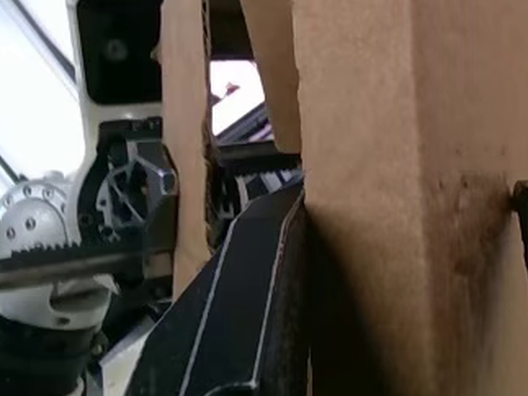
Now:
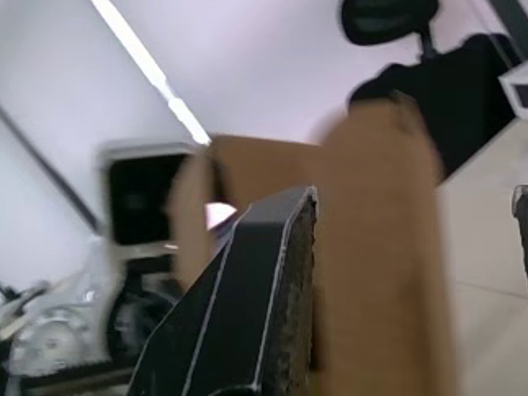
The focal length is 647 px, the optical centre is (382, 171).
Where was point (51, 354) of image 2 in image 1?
[31, 235]
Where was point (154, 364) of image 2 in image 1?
on the gripper
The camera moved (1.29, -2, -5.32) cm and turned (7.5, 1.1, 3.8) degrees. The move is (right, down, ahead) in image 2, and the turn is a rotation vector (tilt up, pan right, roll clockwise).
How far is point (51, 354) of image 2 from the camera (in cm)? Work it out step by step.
Match in image 1: (31, 235)
Lens distortion: small
With the camera's turn undone = (31, 235) rotated by (-7.5, -1.1, -3.8) degrees = (14, 348)
Disparity in x = 14 - 51 = -37 px
Pixels from centre = 14 - 382 = -368 px
Depth = (focal length × move right - pixels from centre × move ahead) / disparity = (647 × 1.29 - (-368) × (-5.32)) / (-37) = (834.63 - 1957.76) / (-37) = -1123.13 / (-37) = 30.4 cm
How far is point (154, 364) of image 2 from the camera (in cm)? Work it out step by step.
Match in image 1: it moves with the camera, so can't triangulate
Estimated depth ≈ 6.3 cm
